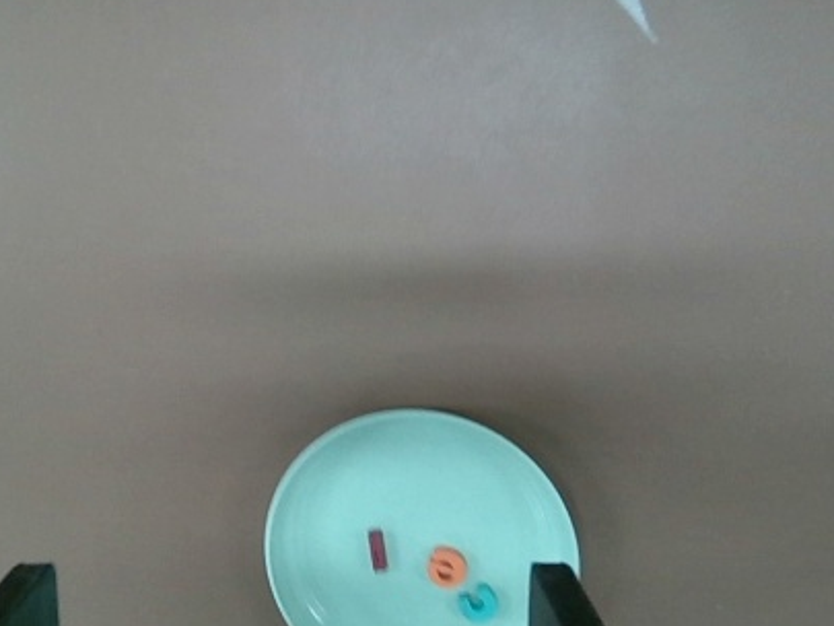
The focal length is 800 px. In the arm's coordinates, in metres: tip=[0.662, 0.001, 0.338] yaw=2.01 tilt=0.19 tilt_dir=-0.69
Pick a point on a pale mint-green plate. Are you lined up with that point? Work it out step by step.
Pale mint-green plate: at (425, 476)
Spot straight below the gripper: (426, 284)
Gap right in the picture ≈ 0.000 m
Gap up in the picture ≈ -0.124 m
Picture right, in the arm's axes = (cos(yaw), sin(yaw)) = (cos(2.01), sin(2.01)) = (-0.425, 0.905)
Picture up, in the arm's axes = (-sin(yaw), cos(yaw)) = (-0.905, -0.425)
Move = gap right * picture right + gap up * picture up = 0.000 * (-0.425, 0.905) + (-0.124) * (-0.905, -0.425) = (0.112, 0.053) m
Target = tip + move = (0.662, 0.001) + (0.112, 0.053) = (0.774, 0.054) m
Distance to move = sqrt(0.112^2 + 0.053^2) = 0.124 m
Lined up (within 0.02 m)? 0.124 >= 0.02, so no
